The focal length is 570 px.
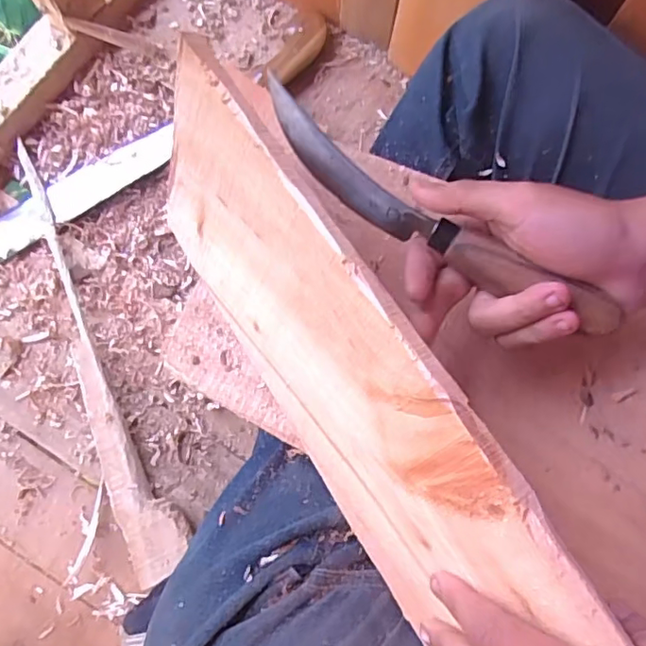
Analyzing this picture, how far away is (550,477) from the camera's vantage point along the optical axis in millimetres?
320

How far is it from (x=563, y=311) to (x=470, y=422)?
3.02 inches

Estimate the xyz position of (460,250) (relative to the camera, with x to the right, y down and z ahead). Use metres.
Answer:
(0.069, -0.036, 0.284)

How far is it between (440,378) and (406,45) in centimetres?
42.4

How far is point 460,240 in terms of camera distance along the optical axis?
0.928 feet

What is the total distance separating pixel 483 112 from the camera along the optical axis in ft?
1.25

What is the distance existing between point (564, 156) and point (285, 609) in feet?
1.05

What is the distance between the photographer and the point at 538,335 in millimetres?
277

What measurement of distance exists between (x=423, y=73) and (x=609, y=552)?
1.103ft

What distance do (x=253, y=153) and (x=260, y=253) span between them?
54mm

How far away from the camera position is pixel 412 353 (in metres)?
0.25

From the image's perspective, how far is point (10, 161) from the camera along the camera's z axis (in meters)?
0.58

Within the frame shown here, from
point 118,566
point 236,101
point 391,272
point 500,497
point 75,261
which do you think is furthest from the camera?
point 75,261

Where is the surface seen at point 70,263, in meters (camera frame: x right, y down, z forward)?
(-0.247, -0.058, 0.554)

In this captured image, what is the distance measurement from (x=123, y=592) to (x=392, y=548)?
0.32 meters

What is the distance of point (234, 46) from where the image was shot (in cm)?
60.7

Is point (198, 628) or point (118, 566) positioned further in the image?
point (118, 566)

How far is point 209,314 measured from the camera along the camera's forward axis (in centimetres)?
38.3

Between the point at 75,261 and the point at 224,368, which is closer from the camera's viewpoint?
the point at 224,368

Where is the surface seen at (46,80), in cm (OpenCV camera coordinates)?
(-27.9, -24.4, 57.1)

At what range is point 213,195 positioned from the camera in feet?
1.09

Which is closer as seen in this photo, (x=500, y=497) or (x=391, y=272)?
(x=500, y=497)

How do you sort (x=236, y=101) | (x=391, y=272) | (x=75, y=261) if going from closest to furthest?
1. (x=236, y=101)
2. (x=391, y=272)
3. (x=75, y=261)
